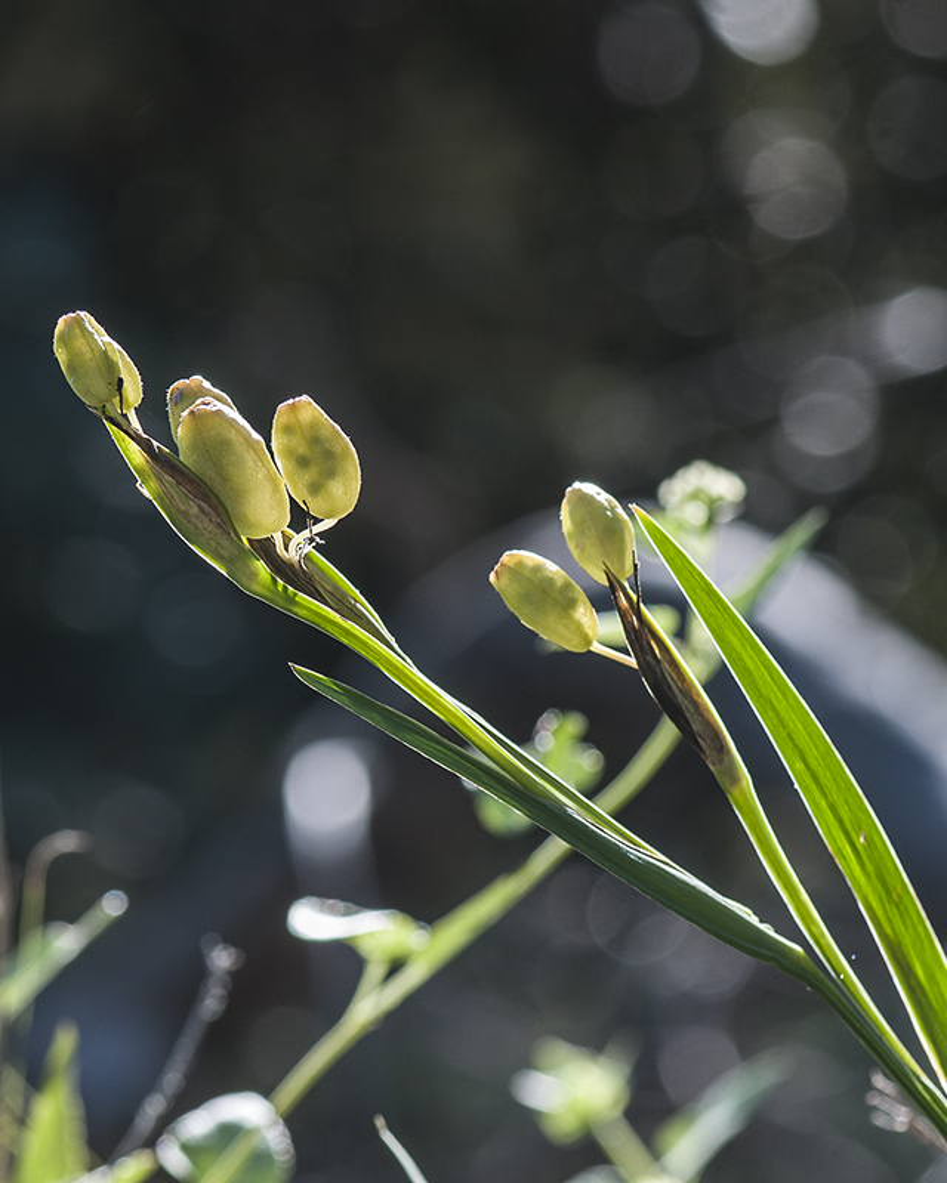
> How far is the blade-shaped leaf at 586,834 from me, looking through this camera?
About 222 millimetres from the camera.
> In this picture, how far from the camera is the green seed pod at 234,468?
About 237 millimetres.
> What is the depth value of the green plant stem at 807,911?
Depth: 230 millimetres.
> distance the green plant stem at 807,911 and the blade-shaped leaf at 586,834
Roughly 35 millimetres.
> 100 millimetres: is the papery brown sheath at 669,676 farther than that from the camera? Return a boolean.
true
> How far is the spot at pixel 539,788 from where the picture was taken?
Close to 226 millimetres.
